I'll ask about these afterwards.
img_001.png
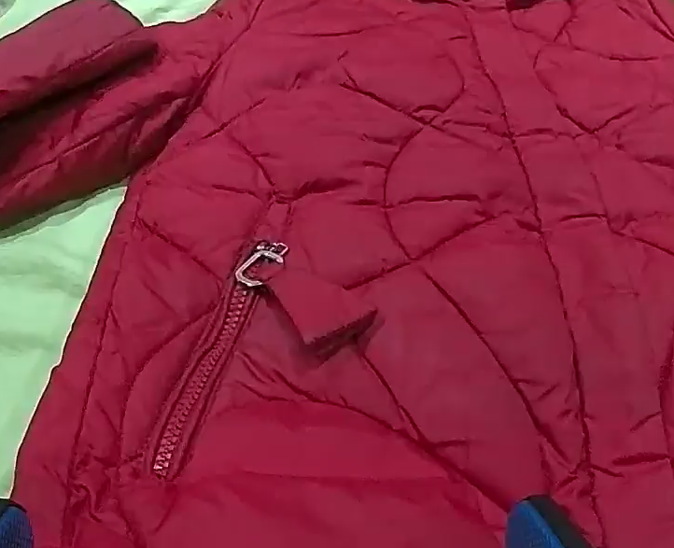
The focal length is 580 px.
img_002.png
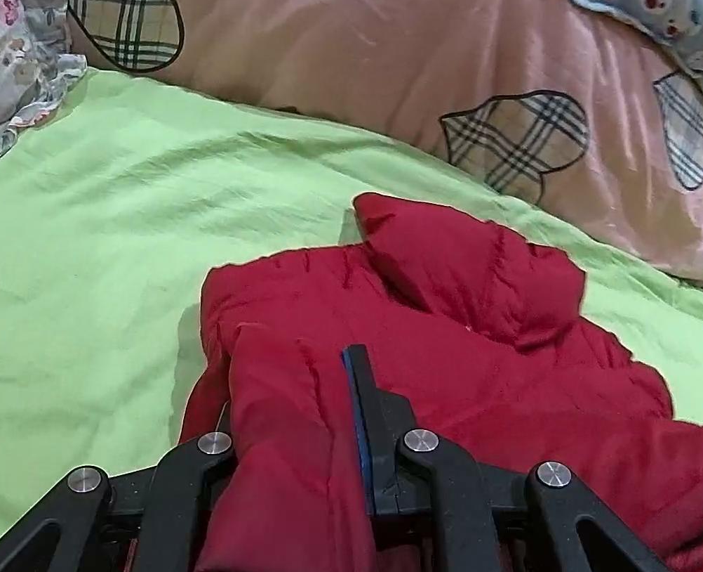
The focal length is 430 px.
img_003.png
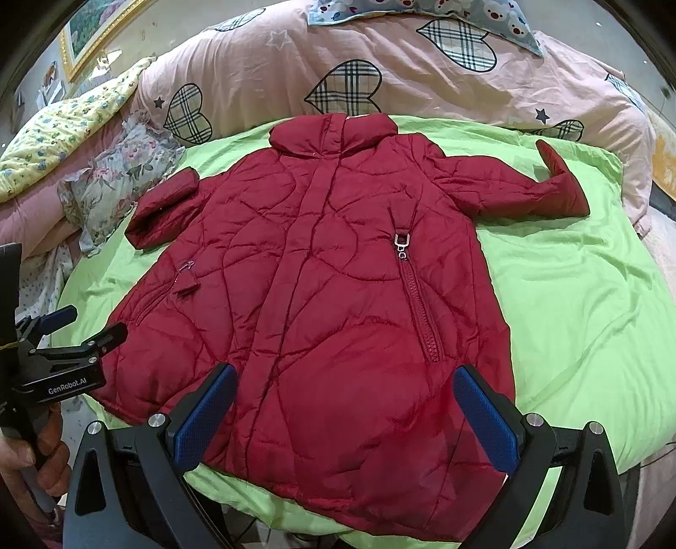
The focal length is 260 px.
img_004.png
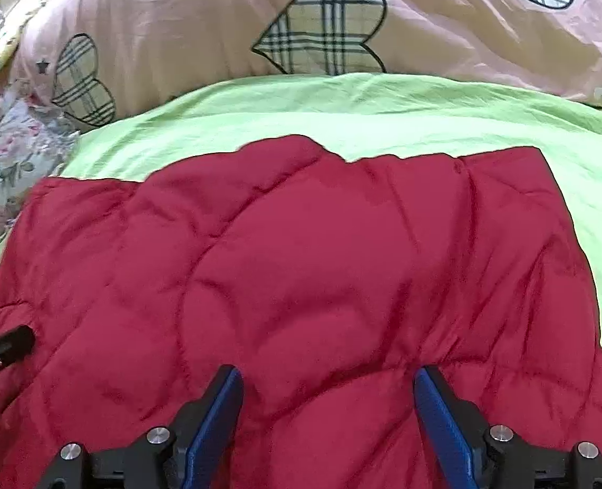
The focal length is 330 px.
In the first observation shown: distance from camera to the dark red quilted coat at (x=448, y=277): 27.6 cm
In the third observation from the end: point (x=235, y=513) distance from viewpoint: 6.4 cm
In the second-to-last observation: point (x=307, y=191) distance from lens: 41.2 cm
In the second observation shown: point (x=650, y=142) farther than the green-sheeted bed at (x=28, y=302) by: 21.9 cm
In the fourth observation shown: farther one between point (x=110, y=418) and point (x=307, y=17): point (x=307, y=17)
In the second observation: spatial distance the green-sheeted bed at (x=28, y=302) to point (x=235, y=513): 29.6 cm
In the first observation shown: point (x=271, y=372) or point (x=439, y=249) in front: point (x=271, y=372)
